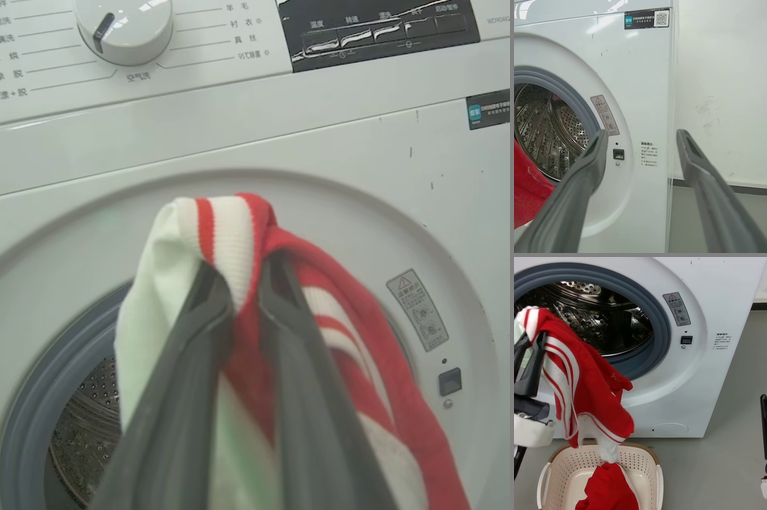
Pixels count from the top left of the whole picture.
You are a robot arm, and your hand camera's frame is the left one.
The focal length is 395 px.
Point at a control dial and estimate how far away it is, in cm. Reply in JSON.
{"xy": [123, 11], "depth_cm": 21.6}
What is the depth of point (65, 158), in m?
0.234
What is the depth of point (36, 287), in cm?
25.8
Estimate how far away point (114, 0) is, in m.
0.214
